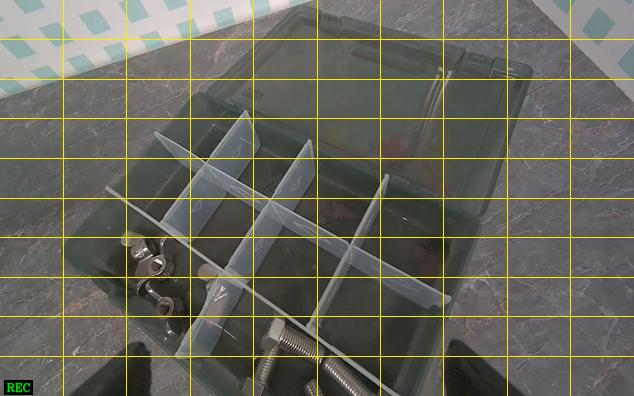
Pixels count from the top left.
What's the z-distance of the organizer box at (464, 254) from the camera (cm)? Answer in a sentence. Along the camera's viewing axis, the organizer box at (464, 254) is 23.2 centimetres out.
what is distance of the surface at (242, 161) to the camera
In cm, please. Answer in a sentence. In this image, the depth of the surface at (242, 161) is roughly 31.7 centimetres.
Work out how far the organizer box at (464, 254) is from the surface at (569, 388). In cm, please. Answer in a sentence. A string stretched from the organizer box at (464, 254) to the surface at (569, 388) would measure 11.1 centimetres.
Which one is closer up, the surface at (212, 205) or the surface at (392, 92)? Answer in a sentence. Of the surface at (212, 205) and the surface at (392, 92), the shallower in depth is the surface at (212, 205).
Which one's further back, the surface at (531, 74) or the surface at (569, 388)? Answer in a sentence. Measured from the camera, the farther of the surface at (531, 74) and the surface at (569, 388) is the surface at (531, 74).
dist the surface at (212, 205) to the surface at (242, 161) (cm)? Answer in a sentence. A string stretched from the surface at (212, 205) to the surface at (242, 161) would measure 5.3 centimetres.
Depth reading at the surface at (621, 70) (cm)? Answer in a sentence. Measured from the camera, the surface at (621, 70) is 37.3 centimetres away.
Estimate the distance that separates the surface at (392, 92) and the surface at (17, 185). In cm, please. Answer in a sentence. The vector from the surface at (392, 92) to the surface at (17, 185) has a length of 47.0 centimetres.
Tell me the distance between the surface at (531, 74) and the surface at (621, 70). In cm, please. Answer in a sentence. The 3D distance between the surface at (531, 74) and the surface at (621, 70) comes to 13.8 centimetres.
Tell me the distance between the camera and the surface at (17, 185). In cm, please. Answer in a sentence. Seen from the camera, the surface at (17, 185) lies at a depth of 35.3 centimetres.
